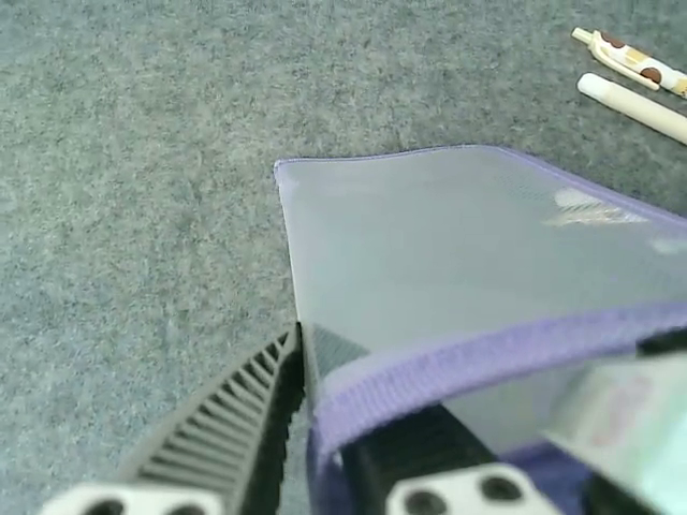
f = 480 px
Q: distance from camera to point (642, 450) (cm)?
A: Approximately 8 cm.
Q: What's the depth of point (404, 461) in this frame (cm)?
A: Approximately 8 cm.
Q: Work out how far point (452, 469) is from point (642, 450). I need it in cm.
A: Approximately 3 cm.
Q: how much deeper in the frame is point (491, 18) than point (205, 495)
I need it in cm.
A: Approximately 22 cm.
Q: From this vantage point, how far off is point (441, 113) (cm)?
A: Approximately 29 cm.
